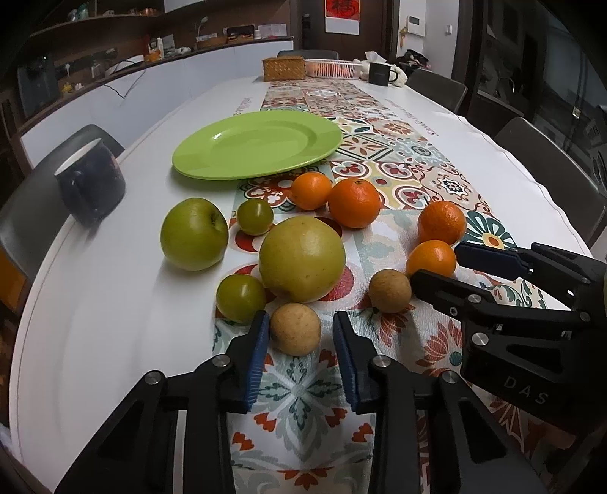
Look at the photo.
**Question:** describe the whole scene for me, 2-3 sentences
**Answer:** A long white table with a colourful patterned runner holds a group of round green, orange and tan fruits near an oval green plate. Black gripper jaws reach in from the bottom and right, and a dark mug stands near the left edge. Further back are a woven basket, another dark mug and some chairs around the table.

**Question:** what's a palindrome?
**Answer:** A palindrome is a word or phrase that reads the same forwards and backwards, like "level".

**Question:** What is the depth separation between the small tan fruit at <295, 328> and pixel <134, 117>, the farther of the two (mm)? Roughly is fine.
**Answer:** 742 millimeters

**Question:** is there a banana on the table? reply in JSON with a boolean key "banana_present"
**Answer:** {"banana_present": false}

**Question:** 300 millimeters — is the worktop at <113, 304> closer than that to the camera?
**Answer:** Yes

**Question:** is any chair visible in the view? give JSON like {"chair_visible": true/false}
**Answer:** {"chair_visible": true}

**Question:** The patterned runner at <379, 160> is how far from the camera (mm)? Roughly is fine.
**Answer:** 259 millimeters

